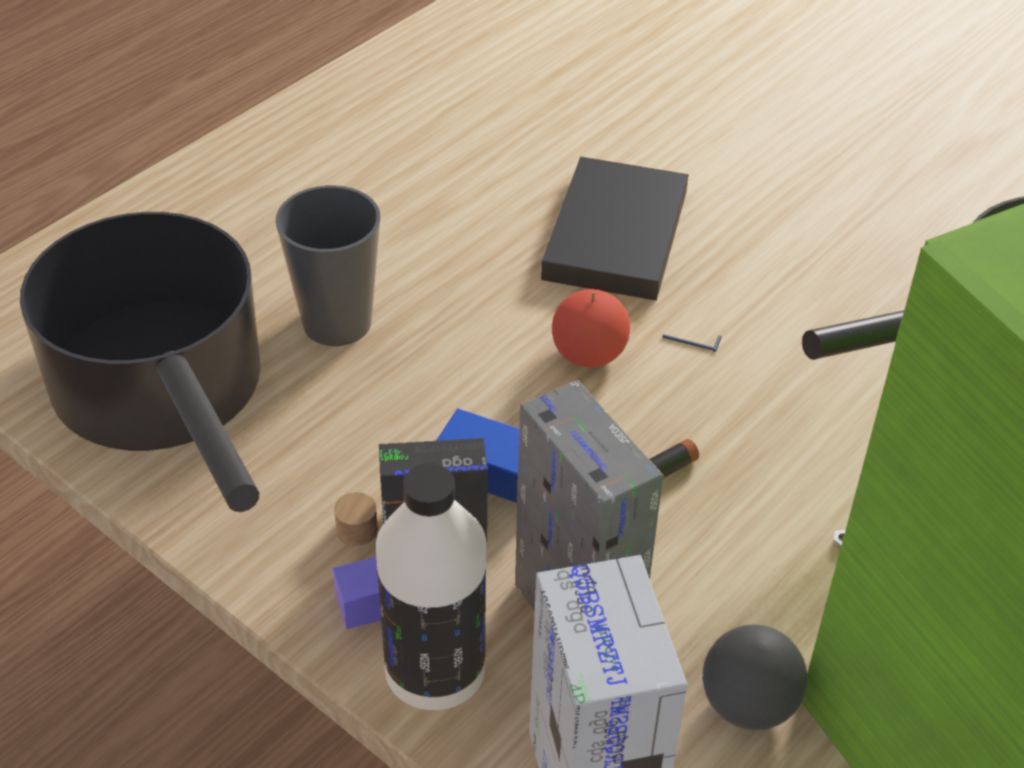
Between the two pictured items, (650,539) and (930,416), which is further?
(650,539)

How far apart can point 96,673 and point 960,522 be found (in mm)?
1400

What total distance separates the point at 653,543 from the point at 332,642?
239 mm

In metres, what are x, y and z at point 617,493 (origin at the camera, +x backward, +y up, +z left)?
(-0.902, -0.064, -0.061)

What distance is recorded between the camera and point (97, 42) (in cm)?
292.1

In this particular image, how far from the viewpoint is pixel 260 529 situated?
1.113 m

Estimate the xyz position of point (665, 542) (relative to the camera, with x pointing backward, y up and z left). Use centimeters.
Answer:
(-111.0, -11.4, -11.0)

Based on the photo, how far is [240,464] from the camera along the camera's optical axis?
99.7cm

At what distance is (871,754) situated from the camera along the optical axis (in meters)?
0.954

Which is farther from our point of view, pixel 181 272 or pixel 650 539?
pixel 181 272

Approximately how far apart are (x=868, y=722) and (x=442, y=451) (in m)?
0.331

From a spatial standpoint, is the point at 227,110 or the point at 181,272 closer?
the point at 181,272

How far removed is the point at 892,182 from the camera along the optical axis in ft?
4.622

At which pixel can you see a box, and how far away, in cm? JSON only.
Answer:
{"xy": [580, 488], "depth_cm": 91.8}

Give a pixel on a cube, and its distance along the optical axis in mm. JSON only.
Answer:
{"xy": [358, 592], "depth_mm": 1036}

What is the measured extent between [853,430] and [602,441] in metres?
0.333

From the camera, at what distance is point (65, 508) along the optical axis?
2121 mm

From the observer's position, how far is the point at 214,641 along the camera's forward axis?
197.2 cm

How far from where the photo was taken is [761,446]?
3.863 feet
